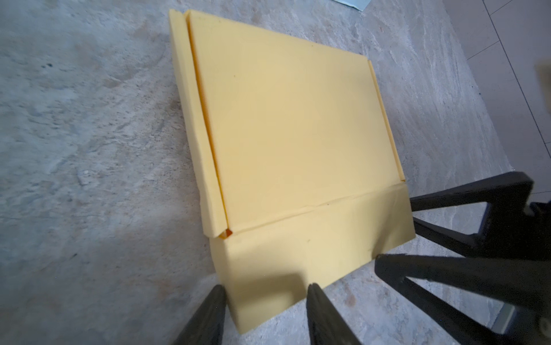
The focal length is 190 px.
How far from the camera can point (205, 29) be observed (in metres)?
0.094

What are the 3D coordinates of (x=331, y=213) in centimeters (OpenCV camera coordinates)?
(3.7, 1.6, 11.1)

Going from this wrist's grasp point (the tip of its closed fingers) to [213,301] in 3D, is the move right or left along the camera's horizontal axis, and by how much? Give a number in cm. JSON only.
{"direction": "left", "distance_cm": 2.1}

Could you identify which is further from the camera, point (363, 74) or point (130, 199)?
point (363, 74)

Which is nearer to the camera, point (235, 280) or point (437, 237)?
point (235, 280)

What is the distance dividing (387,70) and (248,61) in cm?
26.1

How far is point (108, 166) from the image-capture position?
105 mm

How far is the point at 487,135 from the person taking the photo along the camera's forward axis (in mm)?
403

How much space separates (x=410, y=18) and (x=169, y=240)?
502mm

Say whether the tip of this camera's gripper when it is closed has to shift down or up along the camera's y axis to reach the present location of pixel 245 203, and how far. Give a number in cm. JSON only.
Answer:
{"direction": "up", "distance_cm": 4.3}

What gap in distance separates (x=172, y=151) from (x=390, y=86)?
0.290 meters

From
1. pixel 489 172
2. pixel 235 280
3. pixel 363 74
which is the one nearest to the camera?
pixel 235 280

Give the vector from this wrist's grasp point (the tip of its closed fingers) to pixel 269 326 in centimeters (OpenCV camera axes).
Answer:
(0.3, 3.5, 3.0)

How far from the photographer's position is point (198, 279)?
112 millimetres

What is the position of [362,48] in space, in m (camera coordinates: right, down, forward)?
(0.127, -0.165, 0.252)

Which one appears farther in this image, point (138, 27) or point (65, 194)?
point (138, 27)

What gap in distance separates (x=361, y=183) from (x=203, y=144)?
10.2cm

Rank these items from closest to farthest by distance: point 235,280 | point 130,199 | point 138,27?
1. point 235,280
2. point 130,199
3. point 138,27

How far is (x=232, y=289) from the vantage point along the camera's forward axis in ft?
0.262

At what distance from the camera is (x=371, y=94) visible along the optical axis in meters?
0.155

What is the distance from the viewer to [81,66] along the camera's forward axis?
0.360 ft

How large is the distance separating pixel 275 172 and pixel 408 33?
0.411 meters

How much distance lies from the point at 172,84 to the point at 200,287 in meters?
0.123

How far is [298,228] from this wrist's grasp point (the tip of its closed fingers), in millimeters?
34

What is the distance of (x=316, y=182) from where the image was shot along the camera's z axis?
0.360 ft

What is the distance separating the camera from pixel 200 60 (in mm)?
89

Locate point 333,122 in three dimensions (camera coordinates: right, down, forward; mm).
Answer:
(44, -37, 126)
